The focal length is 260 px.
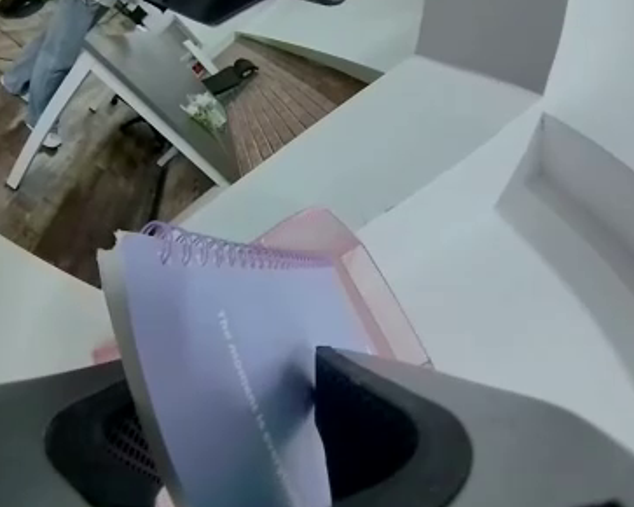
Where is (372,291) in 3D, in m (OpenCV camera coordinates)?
(0.093, 0.062, 0.450)

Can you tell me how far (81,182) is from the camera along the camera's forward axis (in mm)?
1044

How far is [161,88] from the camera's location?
807 millimetres

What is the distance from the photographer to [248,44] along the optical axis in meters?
3.03

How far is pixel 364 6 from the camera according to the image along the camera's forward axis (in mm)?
1240

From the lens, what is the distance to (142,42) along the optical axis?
83.9cm

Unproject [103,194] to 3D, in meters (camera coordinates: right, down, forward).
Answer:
(-1.221, -0.318, 1.177)

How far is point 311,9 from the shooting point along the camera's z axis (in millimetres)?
1811

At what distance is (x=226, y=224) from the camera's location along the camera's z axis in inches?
26.17

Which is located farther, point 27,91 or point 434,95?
point 27,91

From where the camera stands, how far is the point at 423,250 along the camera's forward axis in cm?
56.4

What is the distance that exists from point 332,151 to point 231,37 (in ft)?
19.19

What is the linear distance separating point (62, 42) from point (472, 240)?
1749 mm

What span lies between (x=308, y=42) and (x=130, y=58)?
42.80 inches

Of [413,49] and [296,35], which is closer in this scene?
[413,49]

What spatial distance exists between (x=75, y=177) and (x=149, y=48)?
0.83 metres

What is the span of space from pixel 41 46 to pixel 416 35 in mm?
1801

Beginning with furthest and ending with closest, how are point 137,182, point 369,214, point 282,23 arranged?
point 282,23 > point 137,182 > point 369,214

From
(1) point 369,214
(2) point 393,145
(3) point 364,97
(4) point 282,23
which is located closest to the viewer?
(1) point 369,214

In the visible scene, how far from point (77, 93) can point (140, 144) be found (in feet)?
2.22

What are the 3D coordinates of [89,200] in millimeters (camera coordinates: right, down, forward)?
(-1213, -264, 1064)

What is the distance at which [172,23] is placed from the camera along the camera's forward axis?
354.6 centimetres

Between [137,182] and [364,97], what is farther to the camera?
[137,182]
